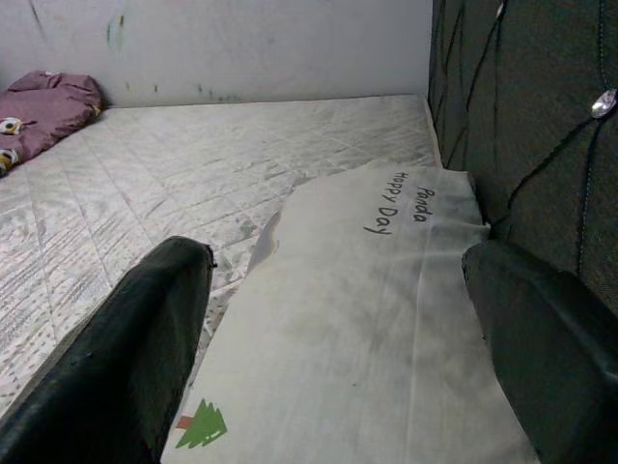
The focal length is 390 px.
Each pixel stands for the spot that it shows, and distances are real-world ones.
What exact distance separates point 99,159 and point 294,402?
1105 millimetres

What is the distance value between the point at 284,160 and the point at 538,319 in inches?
38.19

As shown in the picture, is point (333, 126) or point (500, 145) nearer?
point (500, 145)

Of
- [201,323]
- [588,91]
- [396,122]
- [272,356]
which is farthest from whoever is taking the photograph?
[396,122]

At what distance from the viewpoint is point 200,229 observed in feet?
2.62

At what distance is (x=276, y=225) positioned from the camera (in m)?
0.56

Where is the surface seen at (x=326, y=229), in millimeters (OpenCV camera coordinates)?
(21, 1, 464)

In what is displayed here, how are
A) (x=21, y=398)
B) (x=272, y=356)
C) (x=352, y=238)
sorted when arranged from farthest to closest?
(x=352, y=238) > (x=272, y=356) > (x=21, y=398)

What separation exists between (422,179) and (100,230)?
671 mm

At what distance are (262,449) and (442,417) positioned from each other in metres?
0.13

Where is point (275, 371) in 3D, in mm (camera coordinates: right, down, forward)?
(-28, 120, 331)

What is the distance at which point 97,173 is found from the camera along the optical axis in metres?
1.08

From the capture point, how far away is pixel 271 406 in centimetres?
31.0

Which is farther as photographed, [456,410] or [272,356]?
[272,356]

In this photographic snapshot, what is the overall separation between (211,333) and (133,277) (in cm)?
54.0

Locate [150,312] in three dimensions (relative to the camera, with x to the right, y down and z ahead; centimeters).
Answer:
(-2.7, 1.4, 6.7)

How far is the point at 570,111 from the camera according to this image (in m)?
0.29

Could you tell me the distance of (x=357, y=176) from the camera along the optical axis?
57.8 centimetres

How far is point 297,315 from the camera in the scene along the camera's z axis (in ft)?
1.21

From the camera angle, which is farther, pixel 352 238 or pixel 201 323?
pixel 352 238

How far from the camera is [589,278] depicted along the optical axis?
0.25 metres

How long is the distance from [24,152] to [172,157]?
0.51 m

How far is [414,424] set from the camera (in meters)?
0.27
